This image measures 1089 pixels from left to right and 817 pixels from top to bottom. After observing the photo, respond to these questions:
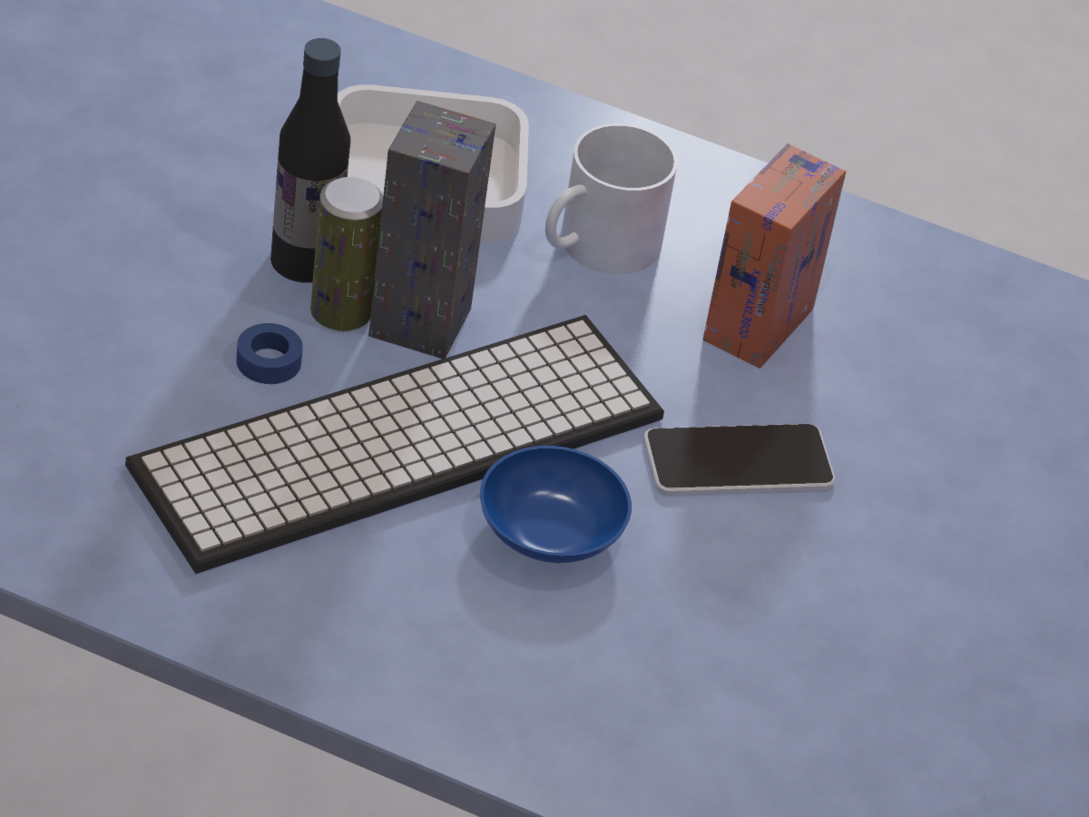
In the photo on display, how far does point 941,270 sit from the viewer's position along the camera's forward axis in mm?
2800

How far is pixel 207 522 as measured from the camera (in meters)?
2.451

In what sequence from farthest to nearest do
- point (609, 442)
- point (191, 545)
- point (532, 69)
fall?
point (532, 69) → point (609, 442) → point (191, 545)

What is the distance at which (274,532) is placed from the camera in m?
2.451

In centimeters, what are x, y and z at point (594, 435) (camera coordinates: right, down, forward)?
(4.2, 2.2, 257.8)

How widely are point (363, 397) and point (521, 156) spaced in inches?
12.94

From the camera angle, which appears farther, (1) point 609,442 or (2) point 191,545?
(1) point 609,442

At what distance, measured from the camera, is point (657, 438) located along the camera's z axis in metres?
2.588

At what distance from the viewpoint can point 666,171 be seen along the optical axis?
274.0 centimetres

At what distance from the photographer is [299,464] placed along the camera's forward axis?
2509 mm

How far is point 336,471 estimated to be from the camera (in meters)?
2.504

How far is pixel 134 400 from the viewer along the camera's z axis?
255.9cm

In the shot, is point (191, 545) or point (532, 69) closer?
point (191, 545)

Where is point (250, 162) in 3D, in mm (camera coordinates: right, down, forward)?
(-264, -221, 2795)

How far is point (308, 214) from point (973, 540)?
622 millimetres

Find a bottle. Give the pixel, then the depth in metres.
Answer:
(309,161), 2.594 metres

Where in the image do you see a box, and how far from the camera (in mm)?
[773,255], 2593 mm

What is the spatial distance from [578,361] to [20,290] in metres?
0.478

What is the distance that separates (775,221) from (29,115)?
706 millimetres
